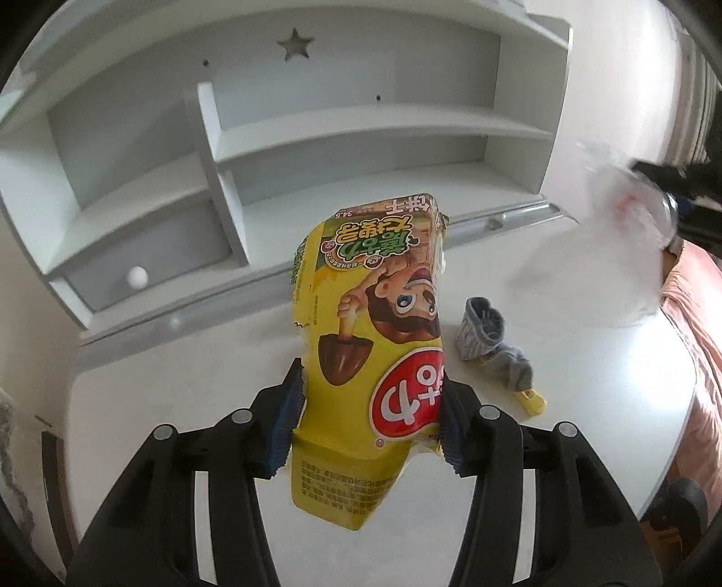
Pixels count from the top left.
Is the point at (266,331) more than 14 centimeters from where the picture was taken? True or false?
true
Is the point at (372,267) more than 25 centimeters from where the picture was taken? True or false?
false
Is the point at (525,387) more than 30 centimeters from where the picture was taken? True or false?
false
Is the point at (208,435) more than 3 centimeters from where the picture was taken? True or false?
true
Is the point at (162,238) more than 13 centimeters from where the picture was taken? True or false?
true
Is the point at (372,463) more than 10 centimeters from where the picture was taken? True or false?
false
